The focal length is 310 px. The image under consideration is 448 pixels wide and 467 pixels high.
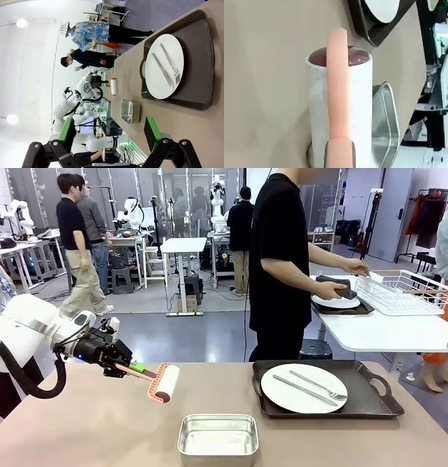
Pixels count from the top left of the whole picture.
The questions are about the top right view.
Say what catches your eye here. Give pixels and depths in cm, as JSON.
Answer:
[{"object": "lint roller", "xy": [340, 101], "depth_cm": 16.6}]

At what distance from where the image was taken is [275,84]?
31.8 centimetres

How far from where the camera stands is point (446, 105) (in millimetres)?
1944

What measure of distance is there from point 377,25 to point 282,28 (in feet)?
0.868

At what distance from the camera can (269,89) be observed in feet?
1.013

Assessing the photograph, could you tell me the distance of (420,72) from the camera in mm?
877

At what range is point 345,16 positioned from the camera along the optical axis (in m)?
0.466

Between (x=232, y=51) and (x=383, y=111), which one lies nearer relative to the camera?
(x=232, y=51)

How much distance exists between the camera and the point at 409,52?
785 mm

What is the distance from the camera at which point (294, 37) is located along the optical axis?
350mm

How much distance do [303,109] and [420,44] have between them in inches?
24.77

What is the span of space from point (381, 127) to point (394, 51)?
225 millimetres

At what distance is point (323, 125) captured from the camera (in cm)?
19.4

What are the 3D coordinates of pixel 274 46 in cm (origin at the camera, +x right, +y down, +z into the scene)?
(-6.3, -4.0, 31.8)

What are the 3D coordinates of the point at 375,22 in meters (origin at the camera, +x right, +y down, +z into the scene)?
(0.070, -0.111, 0.554)

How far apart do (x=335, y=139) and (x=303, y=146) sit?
0.655 ft

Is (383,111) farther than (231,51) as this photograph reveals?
Yes
